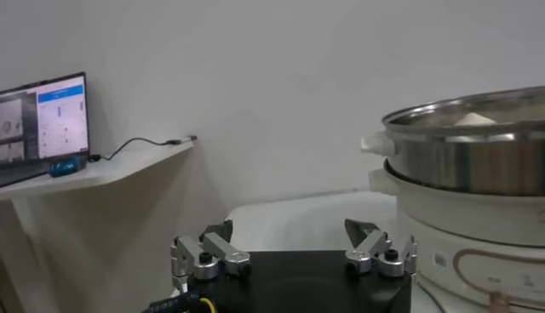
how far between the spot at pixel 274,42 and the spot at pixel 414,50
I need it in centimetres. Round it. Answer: 33 centimetres
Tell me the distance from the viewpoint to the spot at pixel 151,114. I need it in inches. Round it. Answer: 32 inches
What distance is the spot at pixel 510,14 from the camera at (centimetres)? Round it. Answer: 60 centimetres
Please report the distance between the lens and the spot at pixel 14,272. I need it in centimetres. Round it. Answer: 85 centimetres
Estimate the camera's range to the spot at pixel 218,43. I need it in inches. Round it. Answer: 29 inches
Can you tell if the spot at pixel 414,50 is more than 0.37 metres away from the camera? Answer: yes
